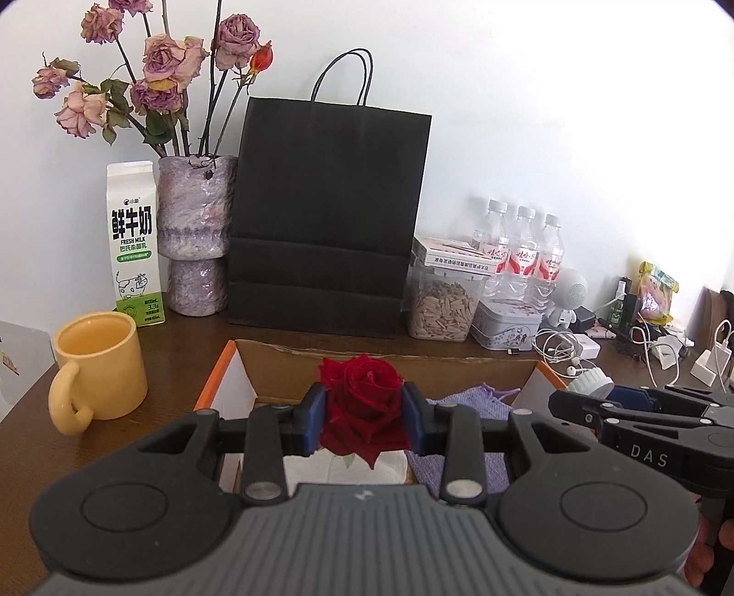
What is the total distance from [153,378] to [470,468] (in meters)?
0.373

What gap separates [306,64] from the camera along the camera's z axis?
0.447 m

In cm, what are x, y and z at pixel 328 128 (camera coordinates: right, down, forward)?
(-4.8, -23.4, 40.6)

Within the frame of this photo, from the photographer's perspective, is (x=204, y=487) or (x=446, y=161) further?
(x=446, y=161)

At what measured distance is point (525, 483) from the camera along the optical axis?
57 millimetres

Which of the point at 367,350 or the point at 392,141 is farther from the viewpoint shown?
the point at 367,350

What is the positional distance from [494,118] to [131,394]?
65.8cm

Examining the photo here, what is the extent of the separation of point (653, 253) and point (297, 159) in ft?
2.778

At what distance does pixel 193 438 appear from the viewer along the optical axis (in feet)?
0.249

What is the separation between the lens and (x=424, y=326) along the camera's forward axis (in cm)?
50.8

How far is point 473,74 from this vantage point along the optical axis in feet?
1.544

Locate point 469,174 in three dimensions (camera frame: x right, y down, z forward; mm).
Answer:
(181, -227, 541)

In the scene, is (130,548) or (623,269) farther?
(623,269)

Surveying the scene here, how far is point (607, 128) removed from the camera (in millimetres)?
512

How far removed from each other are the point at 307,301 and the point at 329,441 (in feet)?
1.156

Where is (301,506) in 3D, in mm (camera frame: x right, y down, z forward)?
(-11, 36, 54)

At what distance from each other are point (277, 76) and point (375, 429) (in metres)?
0.546

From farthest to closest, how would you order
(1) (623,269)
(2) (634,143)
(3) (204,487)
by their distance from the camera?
(1) (623,269), (2) (634,143), (3) (204,487)

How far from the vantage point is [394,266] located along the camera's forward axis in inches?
18.48

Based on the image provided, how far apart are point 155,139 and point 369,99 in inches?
13.12

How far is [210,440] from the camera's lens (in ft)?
0.256

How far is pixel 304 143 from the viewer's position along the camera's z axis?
0.409 meters

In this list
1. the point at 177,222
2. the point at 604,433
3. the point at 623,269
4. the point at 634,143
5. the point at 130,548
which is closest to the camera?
the point at 130,548
